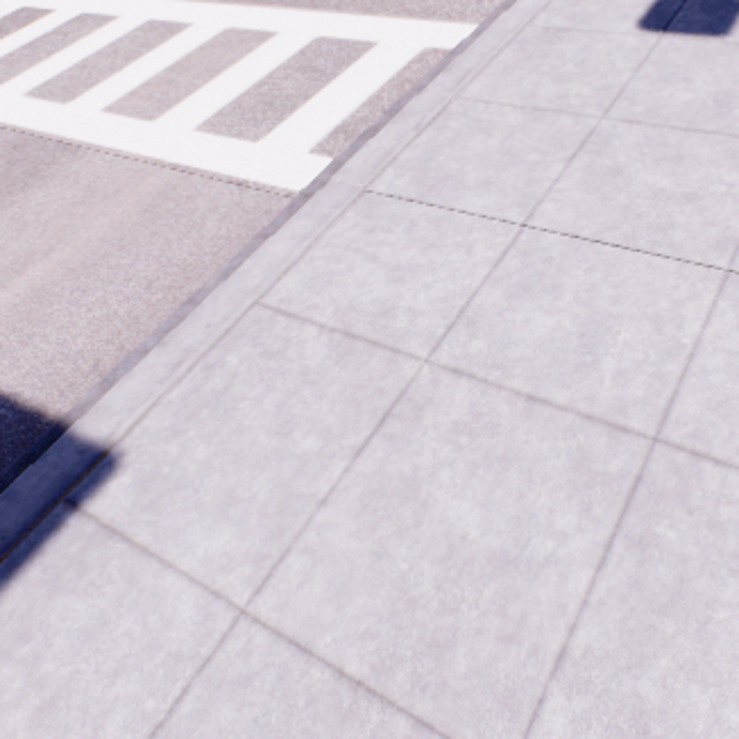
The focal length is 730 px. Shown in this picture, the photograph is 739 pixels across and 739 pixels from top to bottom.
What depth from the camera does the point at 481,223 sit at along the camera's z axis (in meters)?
4.44

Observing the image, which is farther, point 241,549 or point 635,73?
point 635,73

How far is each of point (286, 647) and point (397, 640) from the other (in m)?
0.45

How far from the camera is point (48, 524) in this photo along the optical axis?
3.92 metres

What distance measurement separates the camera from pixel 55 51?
914cm

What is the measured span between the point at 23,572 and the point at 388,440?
173 cm

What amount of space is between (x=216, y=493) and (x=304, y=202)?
253 centimetres

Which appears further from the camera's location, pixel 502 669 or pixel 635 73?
pixel 635 73

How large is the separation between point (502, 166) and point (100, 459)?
2.94 m

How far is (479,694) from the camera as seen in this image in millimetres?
2779

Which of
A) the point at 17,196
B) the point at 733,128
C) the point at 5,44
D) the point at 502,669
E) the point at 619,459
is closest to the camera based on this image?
the point at 502,669

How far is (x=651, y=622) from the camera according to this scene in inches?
107

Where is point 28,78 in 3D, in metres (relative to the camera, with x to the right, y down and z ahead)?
(-3.86, -3.40, 8.72)

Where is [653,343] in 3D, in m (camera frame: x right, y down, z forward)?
(1.43, -0.13, 3.47)

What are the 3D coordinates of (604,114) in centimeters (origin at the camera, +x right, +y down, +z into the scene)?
(168, -183, 481)

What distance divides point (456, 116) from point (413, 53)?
6.17 feet

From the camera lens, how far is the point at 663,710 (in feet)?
8.33

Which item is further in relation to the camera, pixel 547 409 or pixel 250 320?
pixel 250 320

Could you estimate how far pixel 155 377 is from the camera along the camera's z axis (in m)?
4.34

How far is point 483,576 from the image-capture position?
9.97 ft

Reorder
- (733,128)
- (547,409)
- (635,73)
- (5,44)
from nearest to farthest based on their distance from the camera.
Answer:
(547,409) → (733,128) → (635,73) → (5,44)

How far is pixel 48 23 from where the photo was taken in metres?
9.92

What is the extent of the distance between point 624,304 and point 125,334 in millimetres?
3266
